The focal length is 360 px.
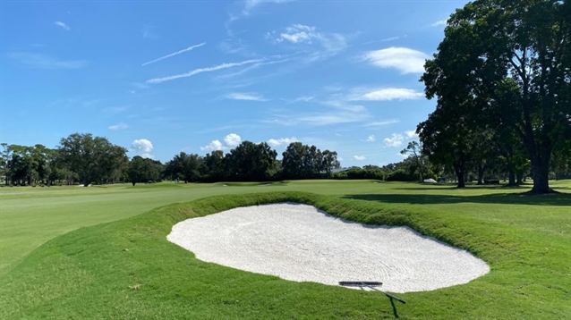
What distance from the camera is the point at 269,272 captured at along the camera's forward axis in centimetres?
883

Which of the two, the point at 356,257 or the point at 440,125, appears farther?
the point at 440,125

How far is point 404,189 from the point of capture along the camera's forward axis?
41.0 meters

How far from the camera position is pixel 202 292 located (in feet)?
21.1

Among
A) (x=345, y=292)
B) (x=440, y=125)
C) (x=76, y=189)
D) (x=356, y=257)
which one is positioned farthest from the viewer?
(x=76, y=189)

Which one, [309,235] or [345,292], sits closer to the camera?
[345,292]

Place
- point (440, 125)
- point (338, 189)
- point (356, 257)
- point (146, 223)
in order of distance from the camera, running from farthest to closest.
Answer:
point (338, 189) → point (440, 125) → point (146, 223) → point (356, 257)

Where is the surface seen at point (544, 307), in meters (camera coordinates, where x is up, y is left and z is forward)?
(-2.21, -3.86, 5.36)

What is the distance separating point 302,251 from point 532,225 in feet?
26.5

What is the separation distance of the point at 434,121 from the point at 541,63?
968 cm

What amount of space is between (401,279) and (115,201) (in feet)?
102

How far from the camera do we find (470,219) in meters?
12.7

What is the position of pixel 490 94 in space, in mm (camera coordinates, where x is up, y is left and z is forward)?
(5848, -18181, 31969)

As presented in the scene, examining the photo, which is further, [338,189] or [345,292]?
[338,189]

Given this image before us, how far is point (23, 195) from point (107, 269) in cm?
5239

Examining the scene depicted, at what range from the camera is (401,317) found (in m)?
5.12

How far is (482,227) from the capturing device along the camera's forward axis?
11156 mm

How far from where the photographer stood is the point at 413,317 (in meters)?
5.12

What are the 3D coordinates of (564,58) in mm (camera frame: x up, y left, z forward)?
(8174, -22434, 28938)

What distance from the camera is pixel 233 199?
76.9 feet

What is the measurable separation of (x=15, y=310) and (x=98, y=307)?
1653mm

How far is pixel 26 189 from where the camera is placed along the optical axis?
66.4 metres

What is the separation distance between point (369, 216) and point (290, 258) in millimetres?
6365
